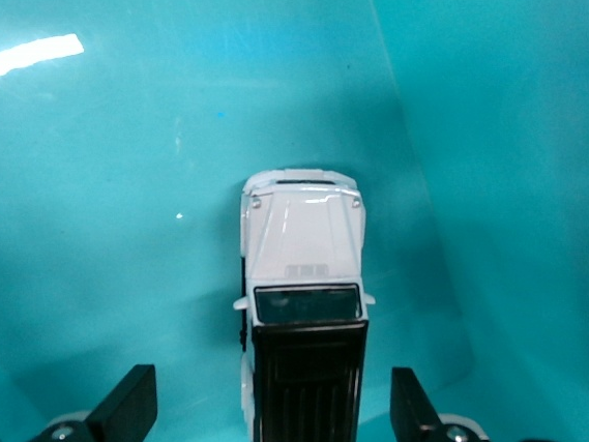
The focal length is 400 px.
Prompt: Straight-line distance, the cyan bin near 508,147 to the surface at 347,63? Write "None" for anything that's not in the picture.
Response: about 7.9 cm

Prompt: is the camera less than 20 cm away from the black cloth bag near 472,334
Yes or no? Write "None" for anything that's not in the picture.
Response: None

Prompt: depth of the surface at 271,193
Response: about 15.8 cm

